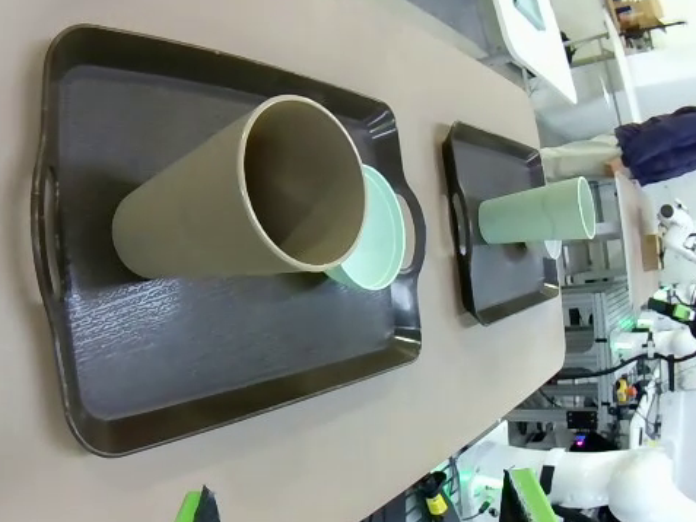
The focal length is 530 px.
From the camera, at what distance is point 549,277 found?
3.252ft

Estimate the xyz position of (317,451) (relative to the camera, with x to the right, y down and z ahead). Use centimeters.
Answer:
(-2.8, 17.5, 46.7)

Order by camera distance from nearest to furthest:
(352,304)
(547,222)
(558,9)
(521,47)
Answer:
(352,304), (547,222), (521,47), (558,9)

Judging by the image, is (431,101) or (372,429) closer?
(372,429)

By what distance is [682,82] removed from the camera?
125.48 inches

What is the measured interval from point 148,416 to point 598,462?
0.844 metres

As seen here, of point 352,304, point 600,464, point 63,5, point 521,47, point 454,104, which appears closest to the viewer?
point 63,5

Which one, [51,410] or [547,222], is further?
[547,222]

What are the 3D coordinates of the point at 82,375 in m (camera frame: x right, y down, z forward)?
(-0.172, 0.071, 0.307)

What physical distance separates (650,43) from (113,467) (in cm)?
489.6

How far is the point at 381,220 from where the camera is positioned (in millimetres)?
497

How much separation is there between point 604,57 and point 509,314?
3650mm

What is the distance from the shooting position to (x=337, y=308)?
50.8cm

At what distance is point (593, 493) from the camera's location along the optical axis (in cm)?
84.0

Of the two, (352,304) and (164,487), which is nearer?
(164,487)

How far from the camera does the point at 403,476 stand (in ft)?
1.865

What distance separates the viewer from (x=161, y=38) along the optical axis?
0.349 m

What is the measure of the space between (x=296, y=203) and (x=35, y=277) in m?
0.172

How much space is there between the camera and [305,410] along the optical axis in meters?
0.463

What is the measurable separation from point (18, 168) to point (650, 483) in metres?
0.962

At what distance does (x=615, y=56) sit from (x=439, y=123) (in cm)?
349.8

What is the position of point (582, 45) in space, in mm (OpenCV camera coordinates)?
(1883, -1762, 3756)

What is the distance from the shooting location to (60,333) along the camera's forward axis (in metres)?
0.286
